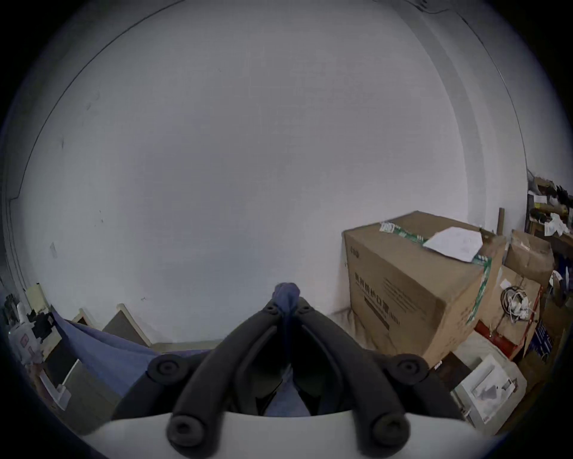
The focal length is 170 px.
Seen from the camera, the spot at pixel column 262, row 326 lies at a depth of 7.3 centimetres.
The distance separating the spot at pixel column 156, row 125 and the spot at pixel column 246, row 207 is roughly 64.2 centimetres.
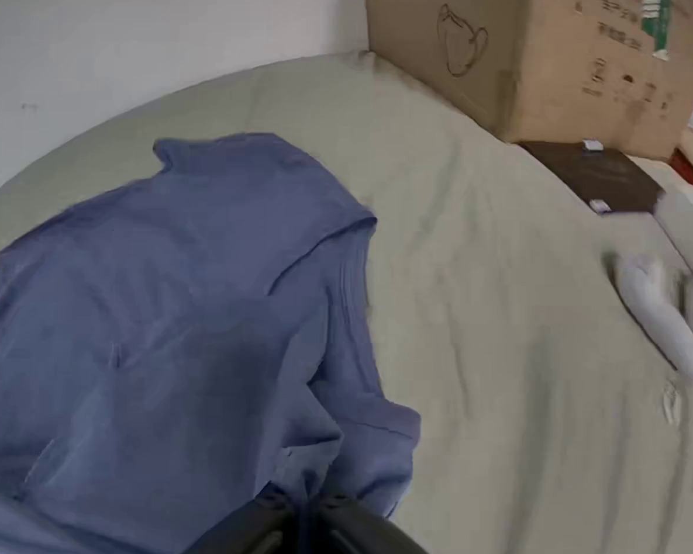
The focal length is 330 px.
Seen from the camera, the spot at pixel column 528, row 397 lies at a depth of 19.7 centimetres.
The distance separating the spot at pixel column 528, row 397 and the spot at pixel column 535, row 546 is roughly 9.9 centimetres.
